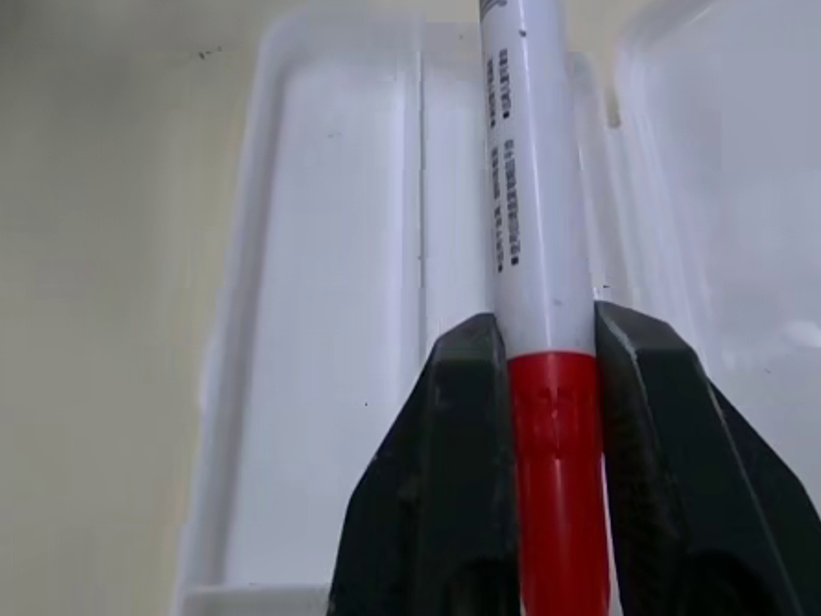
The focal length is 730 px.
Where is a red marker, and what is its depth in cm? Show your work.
Position in the image: (541, 244)
Edge pixels: (495, 246), (585, 238)
Apparent size = sqrt((585 - 495)**2 + (246 - 238)**2) = 90 px
Real size ~ 1.2 cm
Depth = focal length * real size / apparent size = 730 * 1.2 / 90 = 9.7 cm
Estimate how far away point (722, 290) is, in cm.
16.8
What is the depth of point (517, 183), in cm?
10.2
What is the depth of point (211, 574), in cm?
13.3
